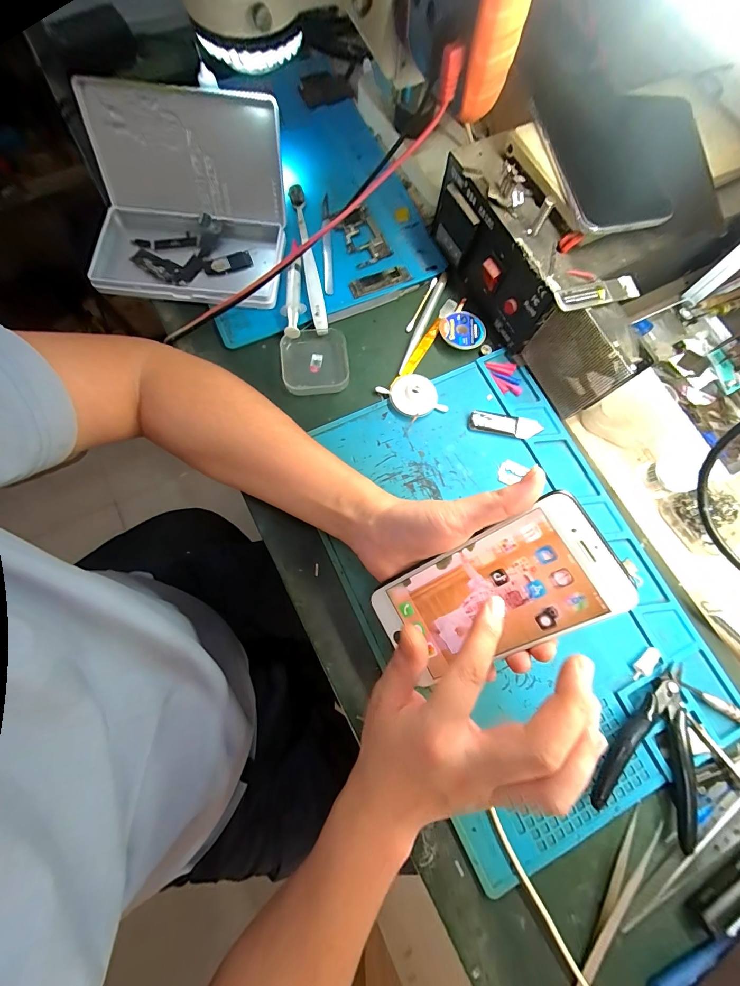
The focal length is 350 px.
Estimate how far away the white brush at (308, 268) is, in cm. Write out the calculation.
Opposite edges: (293, 185), (322, 334)
True size across the view ≈ 15.7 cm
Size in pixels = √((322 − 293)² + (334 − 185)²) = 152 px
Distance = focal length × true size / size in pixels = 350 × 15.7 / 152 = 36.2 cm
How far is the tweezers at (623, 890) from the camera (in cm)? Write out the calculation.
Opposite edges: (637, 810), (590, 985)
True size across the view ≈ 12.7 cm
Size in pixels = √((637 − 590)² + (985 − 810)²) = 181 px
Distance = focal length × true size / size in pixels = 350 × 12.7 / 181 = 24.6 cm
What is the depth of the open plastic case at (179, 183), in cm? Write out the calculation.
Opposite edges: (176, 85), (176, 301)
True size across the view ≈ 20.5 cm
Size in pixels = 301 − 85 = 216 px
Distance = focal length × true size / size in pixels = 350 × 20.5 / 216 = 33.2 cm
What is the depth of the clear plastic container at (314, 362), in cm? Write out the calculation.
Opposite edges: (280, 362), (349, 362)
True size across the view ≈ 6.6 cm
Size in pixels = 349 − 280 = 69 px
Distance = focal length × true size / size in pixels = 350 × 6.6 / 69 = 33.5 cm
